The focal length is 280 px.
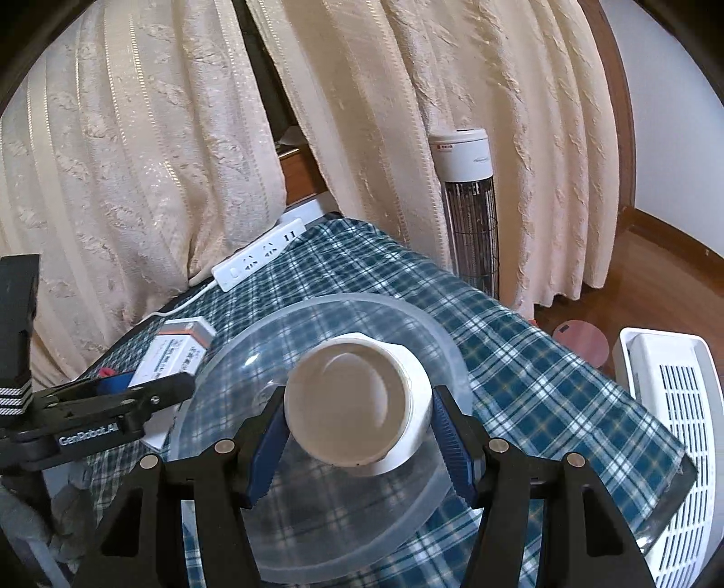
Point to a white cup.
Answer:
(357,402)

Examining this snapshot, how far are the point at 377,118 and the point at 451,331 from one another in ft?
1.266

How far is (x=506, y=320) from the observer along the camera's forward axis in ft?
0.665

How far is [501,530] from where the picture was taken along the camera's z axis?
42 mm

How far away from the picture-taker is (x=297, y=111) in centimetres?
39.3

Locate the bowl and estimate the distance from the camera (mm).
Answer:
(445, 348), 165 mm

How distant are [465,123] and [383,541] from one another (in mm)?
785

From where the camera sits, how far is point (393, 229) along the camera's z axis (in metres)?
0.548

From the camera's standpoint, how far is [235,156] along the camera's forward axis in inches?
12.90

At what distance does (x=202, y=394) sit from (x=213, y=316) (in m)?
0.200

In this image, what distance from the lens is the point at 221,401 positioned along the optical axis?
0.227m

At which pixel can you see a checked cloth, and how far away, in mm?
(520, 384), 159 mm

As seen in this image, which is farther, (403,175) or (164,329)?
(403,175)

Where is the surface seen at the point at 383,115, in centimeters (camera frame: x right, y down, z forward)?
(3.3, -33.4, 37.1)

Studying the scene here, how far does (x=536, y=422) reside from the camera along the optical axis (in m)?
0.136

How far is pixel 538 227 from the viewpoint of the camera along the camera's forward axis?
2.342 feet

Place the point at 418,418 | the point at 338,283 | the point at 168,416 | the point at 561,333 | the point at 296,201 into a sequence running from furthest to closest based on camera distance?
the point at 561,333
the point at 296,201
the point at 338,283
the point at 168,416
the point at 418,418

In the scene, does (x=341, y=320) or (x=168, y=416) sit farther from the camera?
(x=341, y=320)

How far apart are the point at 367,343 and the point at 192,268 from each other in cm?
50.5

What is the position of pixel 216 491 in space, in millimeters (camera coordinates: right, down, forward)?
(-37, 44, 54)
